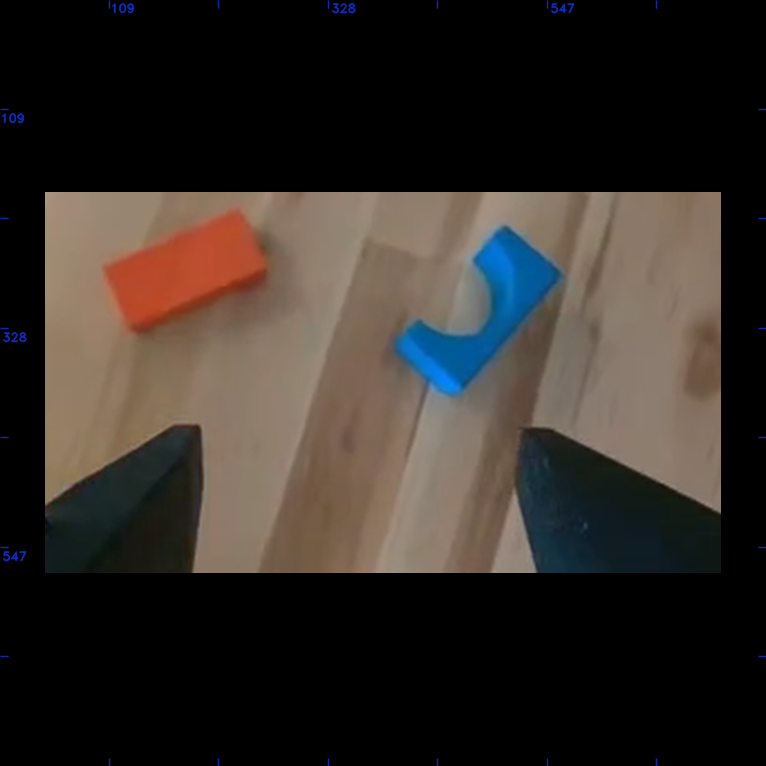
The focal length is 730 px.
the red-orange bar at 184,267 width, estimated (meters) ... 0.031
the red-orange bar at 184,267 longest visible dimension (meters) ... 0.062
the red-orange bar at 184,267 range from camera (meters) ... 0.290
